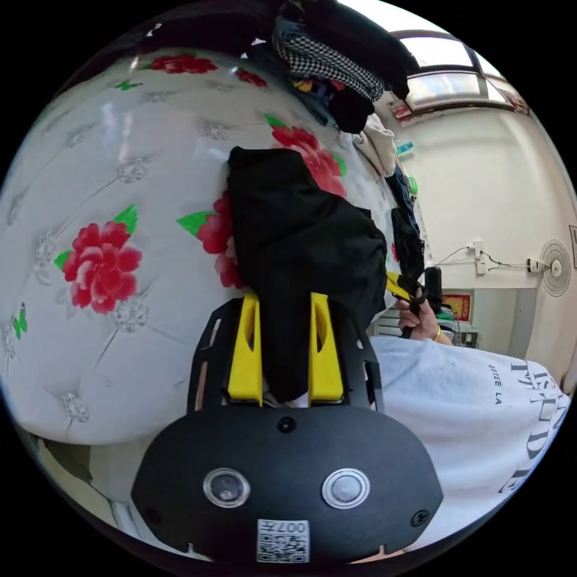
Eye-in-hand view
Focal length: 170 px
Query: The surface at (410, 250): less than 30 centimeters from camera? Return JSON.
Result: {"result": false}
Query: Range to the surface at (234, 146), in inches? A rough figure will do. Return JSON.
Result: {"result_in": 7}
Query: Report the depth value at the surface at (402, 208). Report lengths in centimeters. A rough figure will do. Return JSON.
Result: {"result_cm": 82}
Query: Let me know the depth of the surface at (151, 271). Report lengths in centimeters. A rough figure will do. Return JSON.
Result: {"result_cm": 13}
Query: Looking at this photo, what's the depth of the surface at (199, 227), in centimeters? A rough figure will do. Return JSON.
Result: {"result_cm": 16}
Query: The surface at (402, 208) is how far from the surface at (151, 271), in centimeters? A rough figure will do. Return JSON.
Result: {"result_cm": 117}
